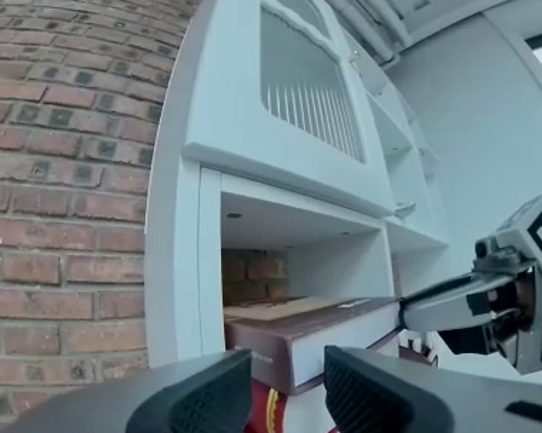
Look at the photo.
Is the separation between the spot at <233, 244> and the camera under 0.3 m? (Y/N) N
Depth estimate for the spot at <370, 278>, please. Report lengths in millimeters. The spot at <370, 278> sits about 304 mm away.
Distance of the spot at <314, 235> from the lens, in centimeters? That's 33.1 cm.
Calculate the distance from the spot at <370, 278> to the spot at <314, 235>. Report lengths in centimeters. Best guess: 11.2 cm.
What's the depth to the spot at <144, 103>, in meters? 0.456 m or so.
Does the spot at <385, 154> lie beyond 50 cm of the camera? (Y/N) Y
